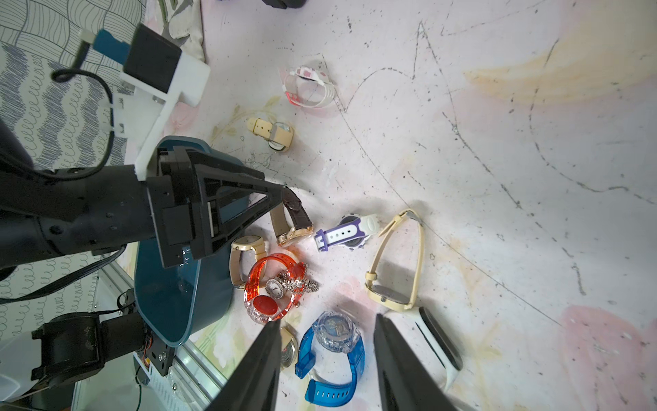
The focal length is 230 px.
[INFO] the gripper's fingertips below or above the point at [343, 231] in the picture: below
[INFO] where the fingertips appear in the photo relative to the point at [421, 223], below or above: below
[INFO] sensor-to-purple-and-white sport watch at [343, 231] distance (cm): 20.2
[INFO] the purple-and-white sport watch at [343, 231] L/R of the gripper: right
